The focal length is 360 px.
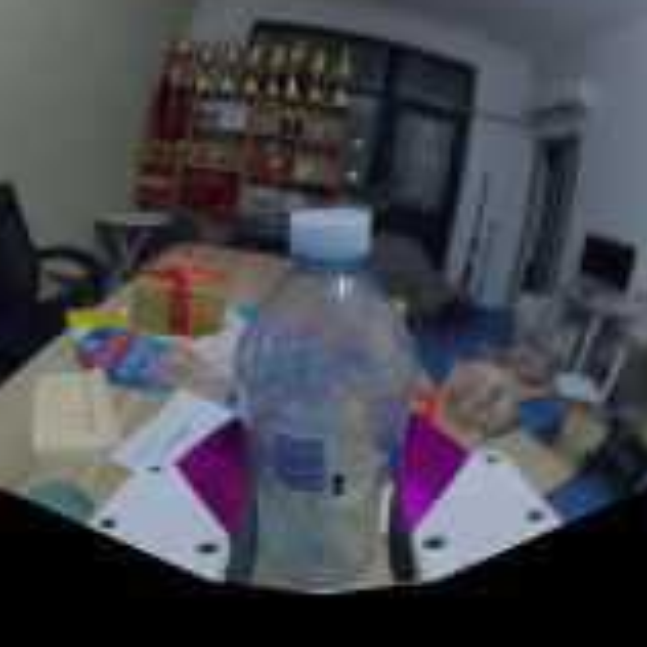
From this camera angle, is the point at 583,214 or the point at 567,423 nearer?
the point at 567,423

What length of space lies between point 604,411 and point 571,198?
2.186 meters

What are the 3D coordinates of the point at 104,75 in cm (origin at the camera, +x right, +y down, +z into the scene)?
(-153.8, -161.6, 164.3)

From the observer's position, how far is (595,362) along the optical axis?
6.535ft

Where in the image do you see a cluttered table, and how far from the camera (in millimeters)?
[112, 427], 403 millimeters

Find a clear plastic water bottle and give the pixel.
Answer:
[325,386]

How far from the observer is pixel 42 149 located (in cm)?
136.2

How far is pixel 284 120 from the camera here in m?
2.759

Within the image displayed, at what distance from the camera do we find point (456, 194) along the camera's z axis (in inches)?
132.30

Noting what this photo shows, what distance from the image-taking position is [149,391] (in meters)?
0.538

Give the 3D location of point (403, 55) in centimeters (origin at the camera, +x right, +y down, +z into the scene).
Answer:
(81.0, -262.5, 275.3)

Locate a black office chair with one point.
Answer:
(6,255)

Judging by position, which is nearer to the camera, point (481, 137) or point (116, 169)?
point (116, 169)

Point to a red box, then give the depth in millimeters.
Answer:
(186, 292), 679 millimeters

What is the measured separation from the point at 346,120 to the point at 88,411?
3073 mm

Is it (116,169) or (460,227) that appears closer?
(116,169)

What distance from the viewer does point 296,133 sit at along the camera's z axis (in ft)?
9.163

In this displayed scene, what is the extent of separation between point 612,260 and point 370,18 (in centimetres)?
312.6

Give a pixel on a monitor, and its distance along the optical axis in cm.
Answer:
(608, 264), 200.1 cm

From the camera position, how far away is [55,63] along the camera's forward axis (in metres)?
1.096

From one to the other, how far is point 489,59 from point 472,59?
225mm

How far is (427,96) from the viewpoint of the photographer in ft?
9.671
